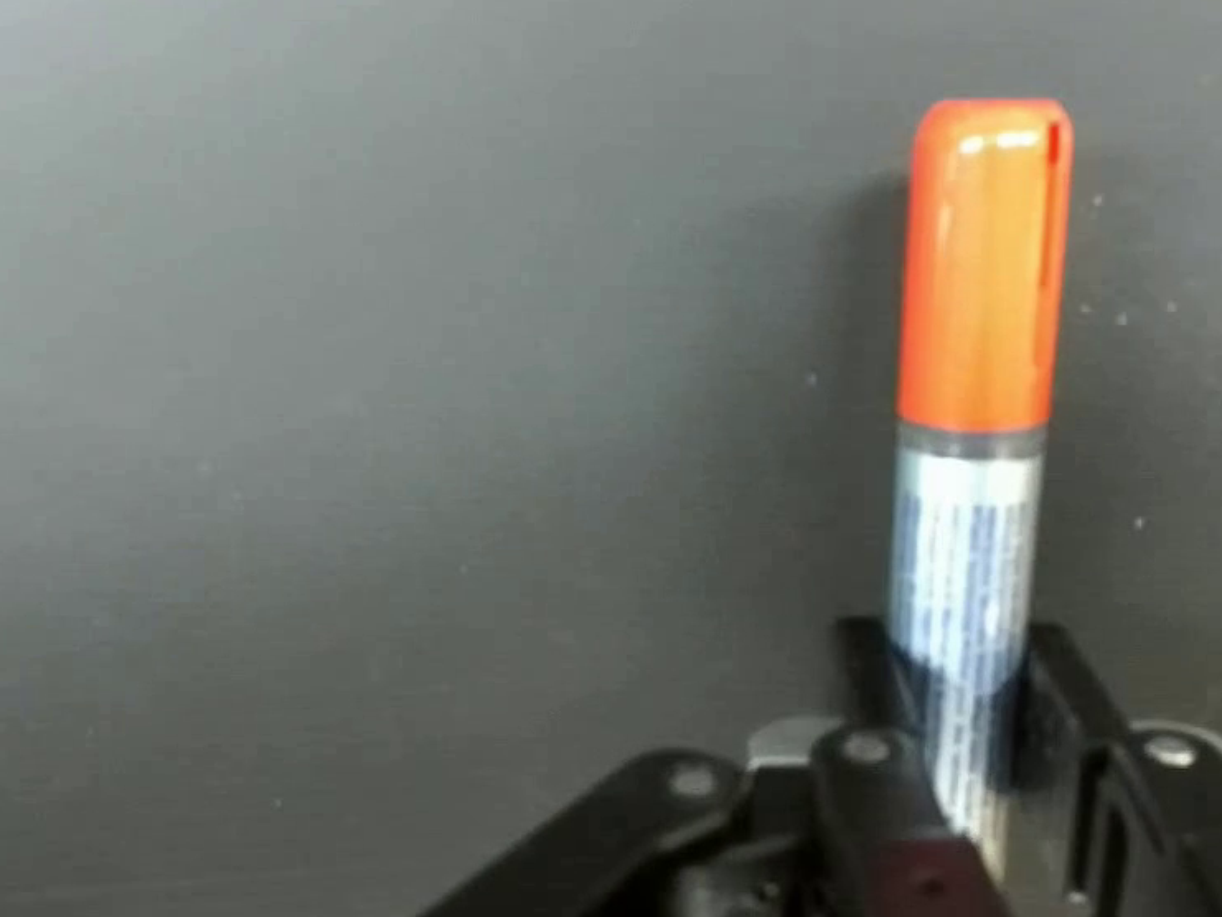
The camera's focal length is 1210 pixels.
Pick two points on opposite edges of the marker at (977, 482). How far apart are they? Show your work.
Physical span ≈ 1.8 cm
Endpoints: (898, 476), (1039, 487)
Span in pixels = √((1039 - 898)² + (487 - 476)²) = 141 px
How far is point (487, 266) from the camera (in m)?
0.170
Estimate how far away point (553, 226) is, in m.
0.168
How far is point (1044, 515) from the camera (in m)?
0.185
